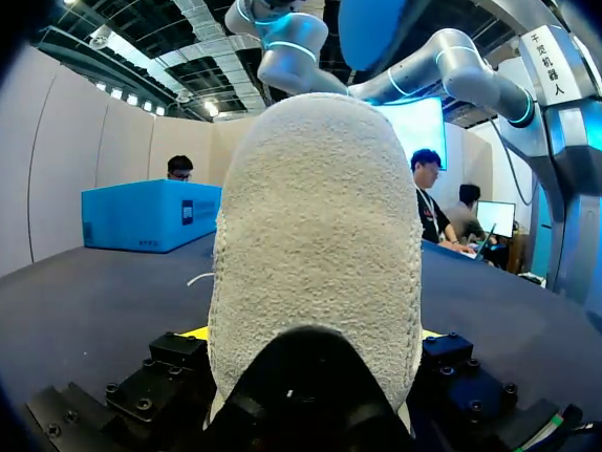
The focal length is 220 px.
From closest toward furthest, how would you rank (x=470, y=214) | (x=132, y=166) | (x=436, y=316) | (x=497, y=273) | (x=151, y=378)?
1. (x=151, y=378)
2. (x=436, y=316)
3. (x=497, y=273)
4. (x=470, y=214)
5. (x=132, y=166)

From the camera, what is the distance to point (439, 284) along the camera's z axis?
0.815ft

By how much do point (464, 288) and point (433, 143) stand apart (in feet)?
5.625

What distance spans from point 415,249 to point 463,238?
200.5 cm

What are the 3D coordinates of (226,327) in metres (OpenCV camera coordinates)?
(-0.023, 0.031, 0.060)

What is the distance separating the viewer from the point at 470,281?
0.247 metres

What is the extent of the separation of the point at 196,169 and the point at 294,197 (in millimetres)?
2822

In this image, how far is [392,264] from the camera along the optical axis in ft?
0.200

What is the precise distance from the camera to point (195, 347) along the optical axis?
0.210 ft

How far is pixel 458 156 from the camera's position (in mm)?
1976

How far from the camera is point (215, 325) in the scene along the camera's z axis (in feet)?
0.205

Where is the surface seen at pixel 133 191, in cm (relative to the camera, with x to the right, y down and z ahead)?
(-33.3, -7.4, 34.6)

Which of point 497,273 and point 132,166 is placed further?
point 132,166

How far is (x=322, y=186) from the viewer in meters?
0.066

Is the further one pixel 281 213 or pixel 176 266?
pixel 176 266

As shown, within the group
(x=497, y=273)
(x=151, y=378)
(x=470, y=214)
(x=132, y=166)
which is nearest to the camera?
(x=151, y=378)

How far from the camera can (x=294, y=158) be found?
0.068 m

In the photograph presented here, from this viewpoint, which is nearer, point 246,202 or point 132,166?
point 246,202

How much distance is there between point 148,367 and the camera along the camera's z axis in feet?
0.162

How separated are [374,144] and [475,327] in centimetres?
18.9

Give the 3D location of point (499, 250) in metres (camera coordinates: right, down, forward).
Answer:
(2.009, 0.209, 1.567)

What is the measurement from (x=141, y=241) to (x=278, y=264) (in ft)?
1.435

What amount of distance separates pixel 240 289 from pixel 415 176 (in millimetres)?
1501
